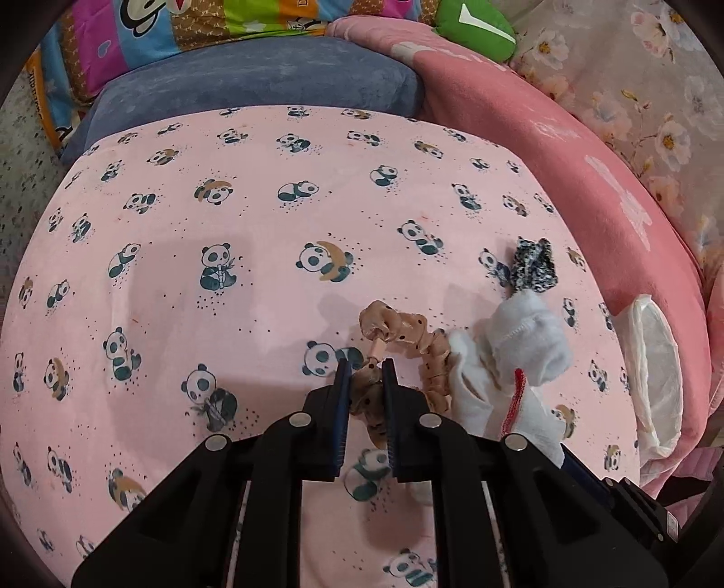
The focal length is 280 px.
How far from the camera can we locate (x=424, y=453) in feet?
0.217

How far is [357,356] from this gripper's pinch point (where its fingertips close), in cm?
2.4

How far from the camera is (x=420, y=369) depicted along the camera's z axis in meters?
0.140

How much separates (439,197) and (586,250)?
0.337 meters

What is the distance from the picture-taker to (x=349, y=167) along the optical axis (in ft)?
0.740

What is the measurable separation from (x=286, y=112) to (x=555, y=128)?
0.501m

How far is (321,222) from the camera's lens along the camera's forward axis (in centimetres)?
19.1

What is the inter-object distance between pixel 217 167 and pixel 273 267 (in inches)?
4.85

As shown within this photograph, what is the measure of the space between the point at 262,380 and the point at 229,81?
0.443 m

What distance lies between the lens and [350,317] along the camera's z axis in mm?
163

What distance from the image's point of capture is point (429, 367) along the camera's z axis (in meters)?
0.138

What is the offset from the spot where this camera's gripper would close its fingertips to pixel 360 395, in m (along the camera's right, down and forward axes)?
(-0.003, 0.007, -0.016)

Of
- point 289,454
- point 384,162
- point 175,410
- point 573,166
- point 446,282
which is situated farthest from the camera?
point 573,166

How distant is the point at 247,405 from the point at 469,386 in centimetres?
11.4

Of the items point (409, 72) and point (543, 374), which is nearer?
point (543, 374)

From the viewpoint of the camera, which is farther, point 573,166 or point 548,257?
point 573,166

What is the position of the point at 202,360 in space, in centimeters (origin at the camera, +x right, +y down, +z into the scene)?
(-9.1, 3.5, 13.1)

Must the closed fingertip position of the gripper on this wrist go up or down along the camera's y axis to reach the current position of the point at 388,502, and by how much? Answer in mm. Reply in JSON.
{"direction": "down", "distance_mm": 75}

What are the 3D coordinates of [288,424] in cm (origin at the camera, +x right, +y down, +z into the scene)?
(-2.4, 3.9, 7.6)

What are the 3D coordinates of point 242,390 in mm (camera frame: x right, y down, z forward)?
(-66, 49, 130)

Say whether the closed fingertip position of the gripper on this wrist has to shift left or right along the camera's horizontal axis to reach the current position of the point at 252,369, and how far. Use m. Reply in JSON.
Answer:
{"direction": "left", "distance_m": 0.062}

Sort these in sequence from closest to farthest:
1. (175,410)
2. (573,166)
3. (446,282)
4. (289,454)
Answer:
1. (289,454)
2. (175,410)
3. (446,282)
4. (573,166)

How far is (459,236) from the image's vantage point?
0.218 meters

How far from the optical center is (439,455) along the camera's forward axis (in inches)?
2.49

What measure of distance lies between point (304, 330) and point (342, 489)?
0.091 metres

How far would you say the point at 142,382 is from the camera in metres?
0.115

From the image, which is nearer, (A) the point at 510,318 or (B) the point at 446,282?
(A) the point at 510,318
